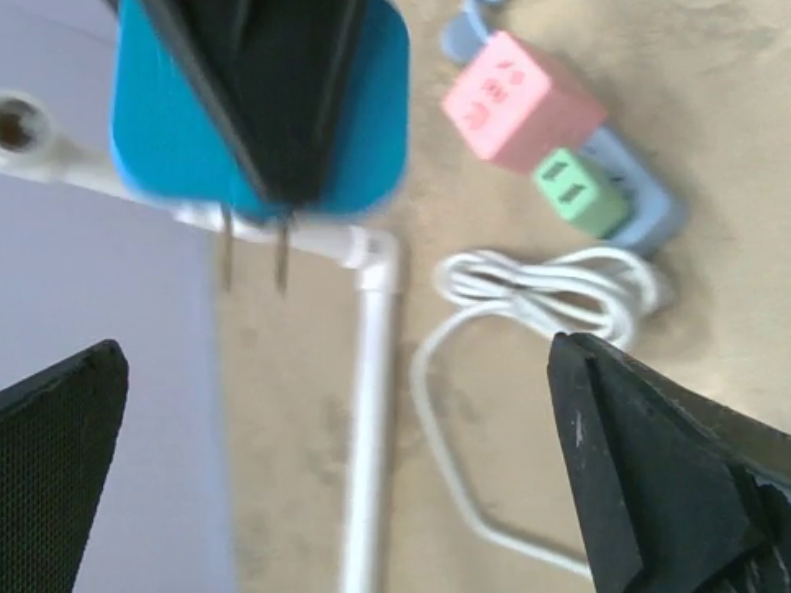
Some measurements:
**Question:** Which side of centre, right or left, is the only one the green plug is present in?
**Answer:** Right

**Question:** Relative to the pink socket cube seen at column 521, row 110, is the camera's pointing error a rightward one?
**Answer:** No

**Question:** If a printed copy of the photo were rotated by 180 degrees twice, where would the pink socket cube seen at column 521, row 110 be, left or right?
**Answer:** Right

